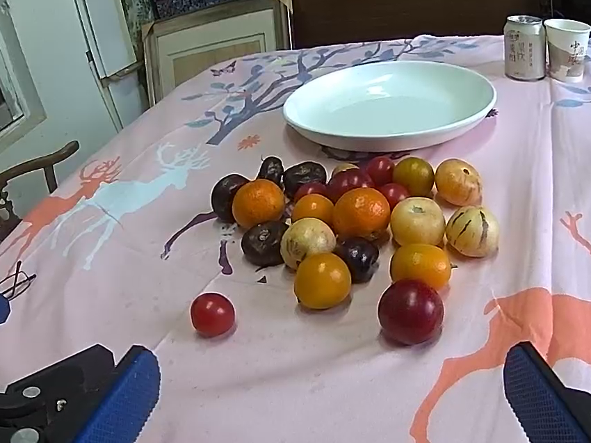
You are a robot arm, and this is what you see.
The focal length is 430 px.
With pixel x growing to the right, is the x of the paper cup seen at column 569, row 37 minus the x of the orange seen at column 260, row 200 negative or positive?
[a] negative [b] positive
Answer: b
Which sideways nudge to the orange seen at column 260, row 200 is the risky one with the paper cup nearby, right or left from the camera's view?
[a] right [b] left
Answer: a
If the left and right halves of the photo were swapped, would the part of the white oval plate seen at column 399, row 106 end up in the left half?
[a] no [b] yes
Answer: b
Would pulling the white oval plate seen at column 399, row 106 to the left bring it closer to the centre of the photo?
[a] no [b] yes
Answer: b
